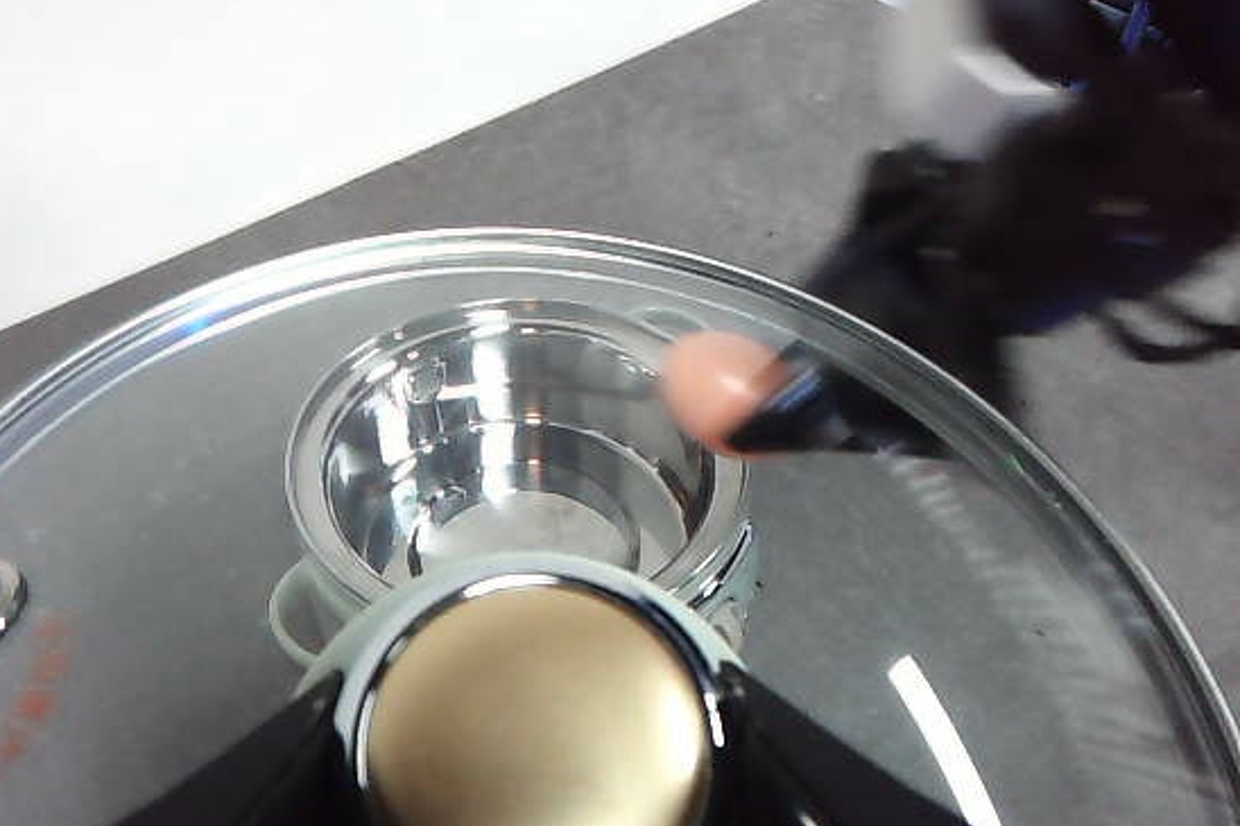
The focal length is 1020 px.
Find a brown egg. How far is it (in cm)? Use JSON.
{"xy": [720, 376], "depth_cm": 23.7}
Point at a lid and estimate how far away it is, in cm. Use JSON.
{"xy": [951, 609], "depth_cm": 61.7}
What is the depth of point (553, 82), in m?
1.010
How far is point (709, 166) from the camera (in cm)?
92.4
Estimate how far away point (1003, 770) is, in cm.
55.2
